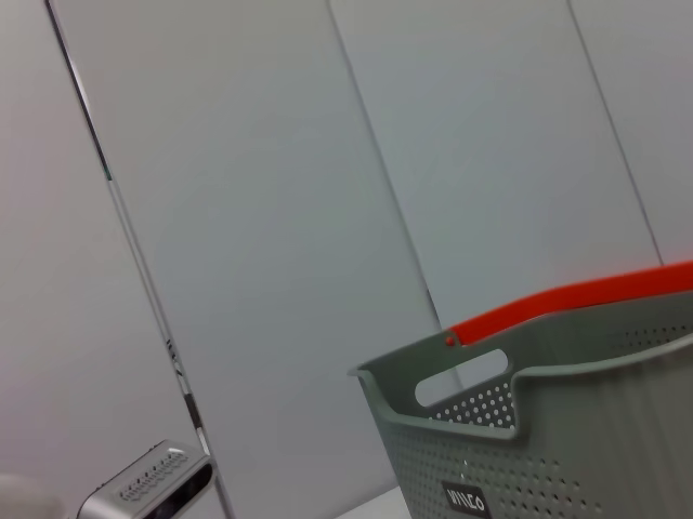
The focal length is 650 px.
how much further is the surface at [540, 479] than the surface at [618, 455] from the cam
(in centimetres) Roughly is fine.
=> Around 5 centimetres.
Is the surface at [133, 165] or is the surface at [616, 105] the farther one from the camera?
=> The surface at [133, 165].
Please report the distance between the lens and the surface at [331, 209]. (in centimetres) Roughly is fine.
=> Around 91 centimetres.
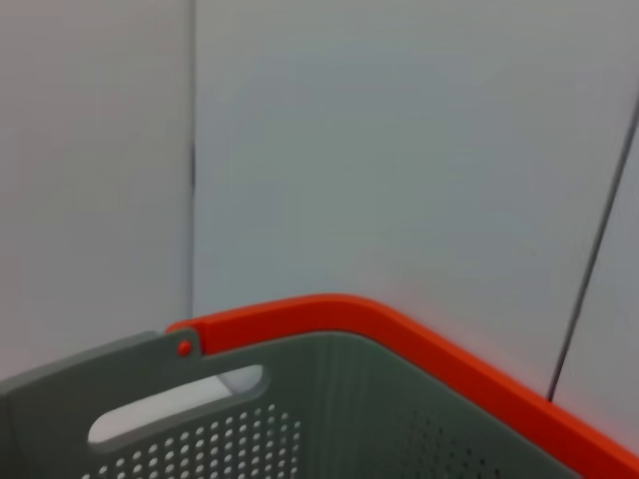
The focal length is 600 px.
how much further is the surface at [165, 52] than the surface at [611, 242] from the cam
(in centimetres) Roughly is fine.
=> Around 23 centimetres.
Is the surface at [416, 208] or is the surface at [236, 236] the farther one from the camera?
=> The surface at [236, 236].
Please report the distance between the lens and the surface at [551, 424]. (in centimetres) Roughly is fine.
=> Around 32 centimetres.
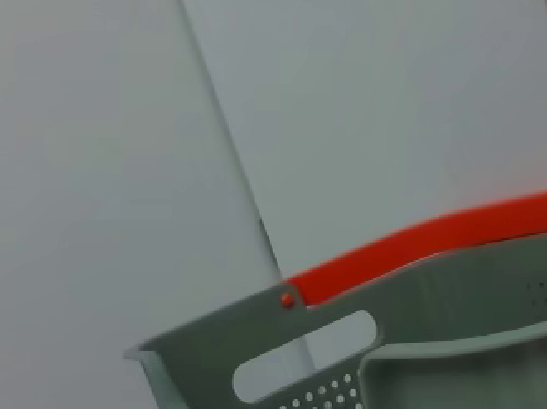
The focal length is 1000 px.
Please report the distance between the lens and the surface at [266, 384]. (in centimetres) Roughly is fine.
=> Around 92 centimetres.
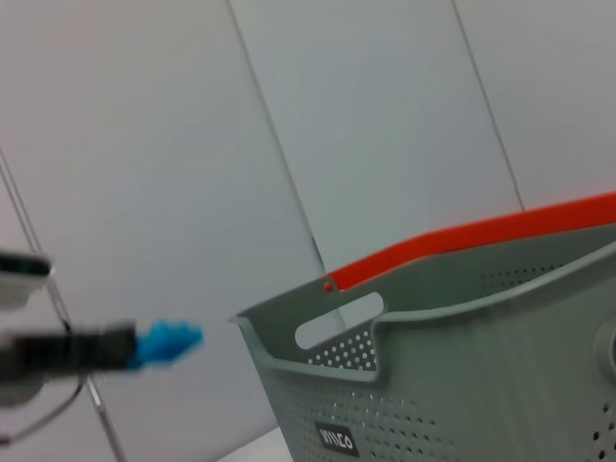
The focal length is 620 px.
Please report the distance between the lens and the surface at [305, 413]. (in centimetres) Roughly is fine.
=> Around 49 centimetres.
